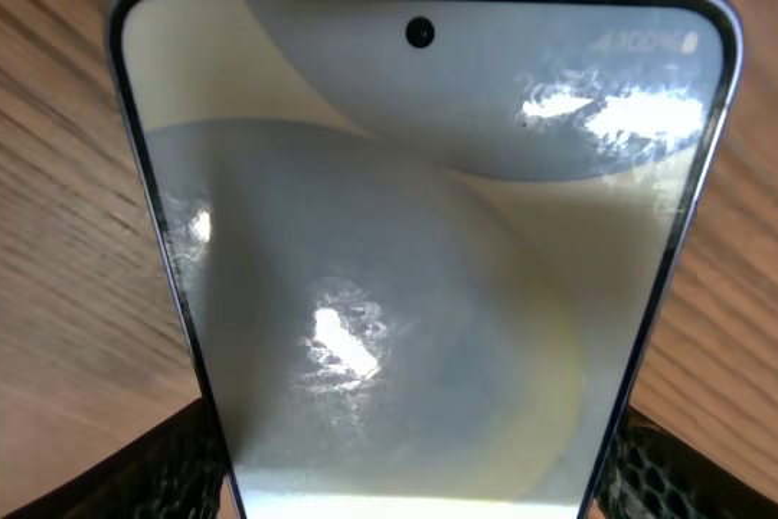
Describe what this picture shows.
A smartphone with its screen lit and bright reflections on the glass is over a wood-grain surface, with black honeycomb-textured gripper fingers at the lower left and right.
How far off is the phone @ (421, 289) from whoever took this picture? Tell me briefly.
Maybe 6.8 cm.
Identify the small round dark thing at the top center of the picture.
A front camera hole
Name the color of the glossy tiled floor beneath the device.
The surface beneath the device is not glossy tile but brown wood with visible grain.
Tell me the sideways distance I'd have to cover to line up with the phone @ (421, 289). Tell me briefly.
0.1 cm right, approximately.
